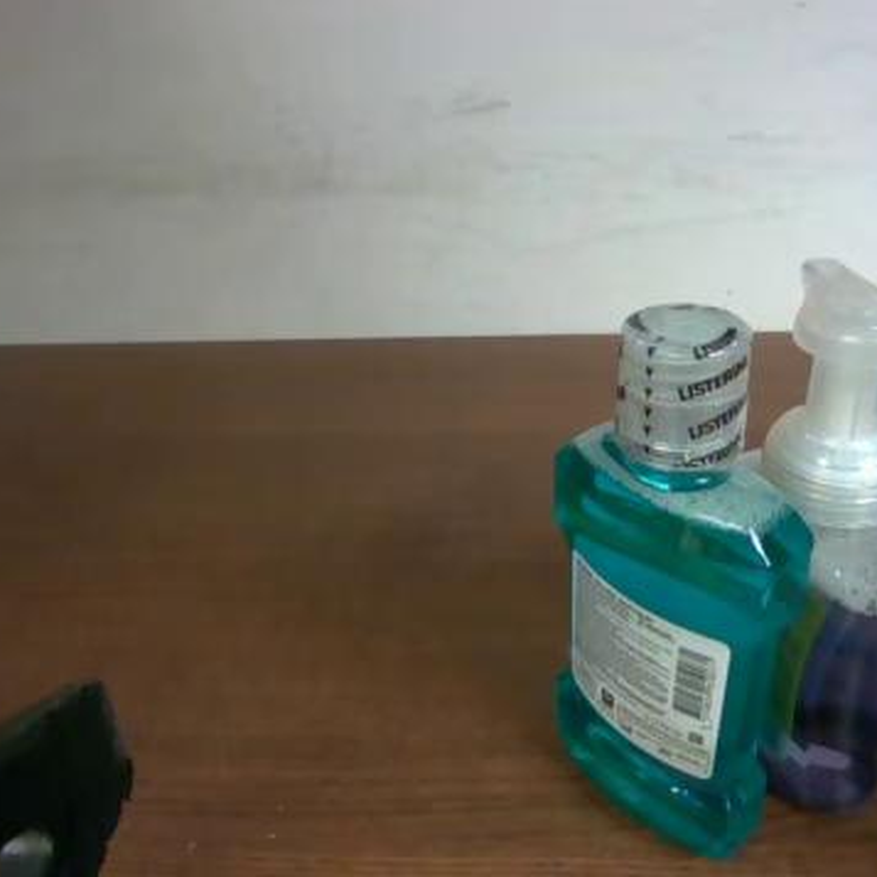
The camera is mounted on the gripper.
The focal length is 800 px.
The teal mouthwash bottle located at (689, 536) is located 11 cm from the end effector's fingertips.
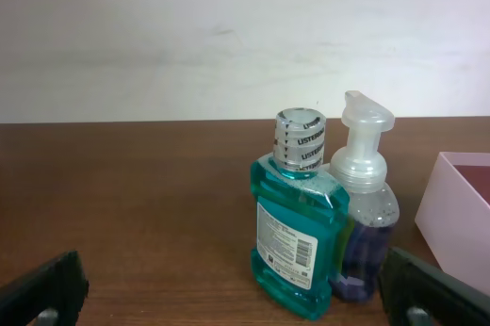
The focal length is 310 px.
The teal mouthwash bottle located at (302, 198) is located 11 cm from the end effector's fingertips.
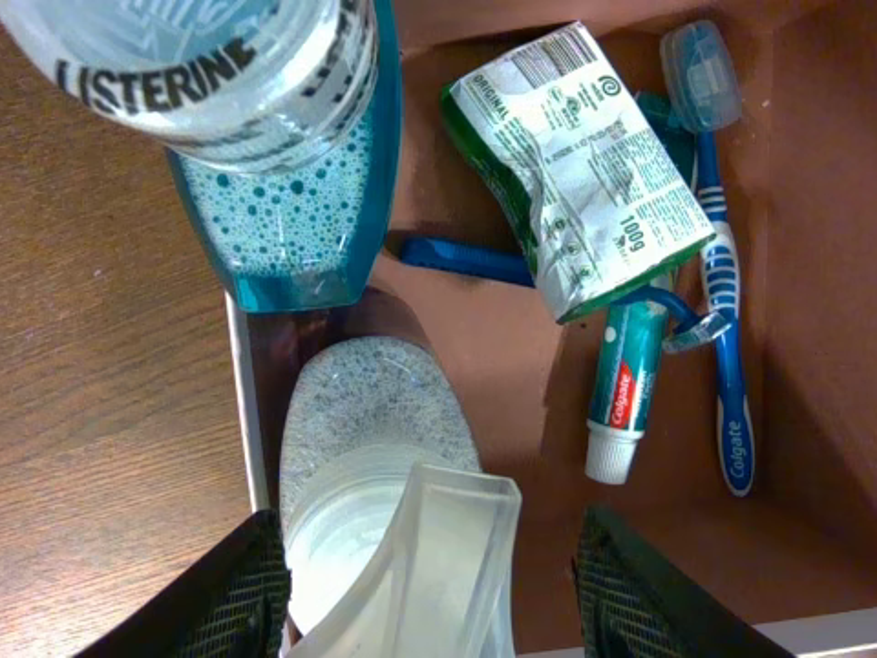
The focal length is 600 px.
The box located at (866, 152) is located 19 cm from the end effector's fingertips.
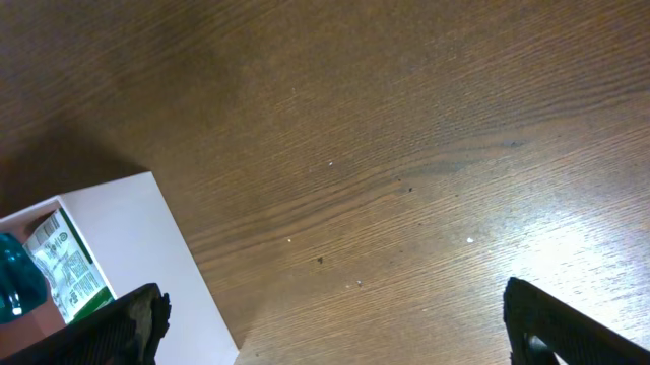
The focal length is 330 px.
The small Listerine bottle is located 34 cm from the end effector's fingertips.
